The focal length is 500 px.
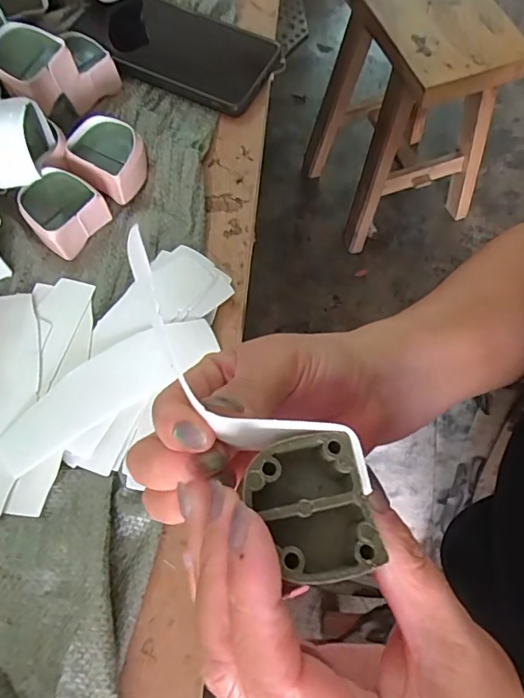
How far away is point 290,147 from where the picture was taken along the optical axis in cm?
126.8

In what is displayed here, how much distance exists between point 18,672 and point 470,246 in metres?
1.139

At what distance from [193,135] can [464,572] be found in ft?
1.192

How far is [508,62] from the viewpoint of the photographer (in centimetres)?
75.8

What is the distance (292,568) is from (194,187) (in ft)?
0.899

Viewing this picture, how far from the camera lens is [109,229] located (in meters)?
0.347

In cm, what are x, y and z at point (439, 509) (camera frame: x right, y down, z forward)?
(13.9, 12.5, 39.2)

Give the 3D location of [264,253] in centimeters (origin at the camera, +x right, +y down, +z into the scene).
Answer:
(0.5, -21.5, 112.9)

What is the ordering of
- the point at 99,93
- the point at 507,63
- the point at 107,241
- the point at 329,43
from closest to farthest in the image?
the point at 107,241, the point at 99,93, the point at 507,63, the point at 329,43

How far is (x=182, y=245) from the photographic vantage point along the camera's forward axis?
0.327 meters

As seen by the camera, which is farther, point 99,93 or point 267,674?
point 99,93

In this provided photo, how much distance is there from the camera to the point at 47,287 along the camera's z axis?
0.328 metres

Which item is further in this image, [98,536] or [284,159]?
[284,159]

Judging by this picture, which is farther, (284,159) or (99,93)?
(284,159)

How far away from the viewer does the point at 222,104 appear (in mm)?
380

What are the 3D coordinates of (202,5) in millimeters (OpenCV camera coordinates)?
(-51, -291, 424)

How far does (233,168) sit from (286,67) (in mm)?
1222

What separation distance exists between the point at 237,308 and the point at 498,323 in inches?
6.24

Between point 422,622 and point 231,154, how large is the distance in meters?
0.324

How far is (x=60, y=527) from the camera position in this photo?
0.268 metres

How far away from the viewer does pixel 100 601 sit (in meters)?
0.241

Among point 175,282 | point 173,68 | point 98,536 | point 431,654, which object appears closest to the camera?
point 431,654

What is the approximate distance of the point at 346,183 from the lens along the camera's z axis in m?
1.315
